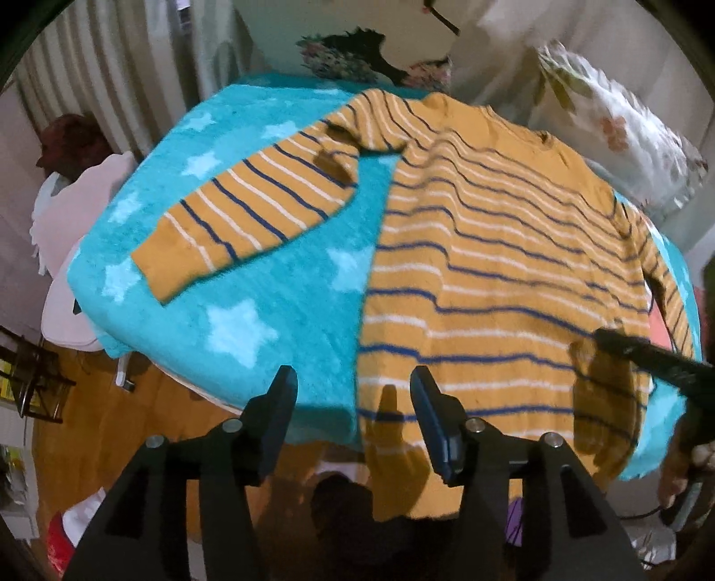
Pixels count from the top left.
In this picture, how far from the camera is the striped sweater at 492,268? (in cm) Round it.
22 centimeters
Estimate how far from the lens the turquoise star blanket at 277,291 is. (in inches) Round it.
8 inches
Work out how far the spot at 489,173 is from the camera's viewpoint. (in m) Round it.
0.27 meters
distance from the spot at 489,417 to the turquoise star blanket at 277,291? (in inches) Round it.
7 inches
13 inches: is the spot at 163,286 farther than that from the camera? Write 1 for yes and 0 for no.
0
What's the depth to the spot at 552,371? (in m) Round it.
0.18 meters
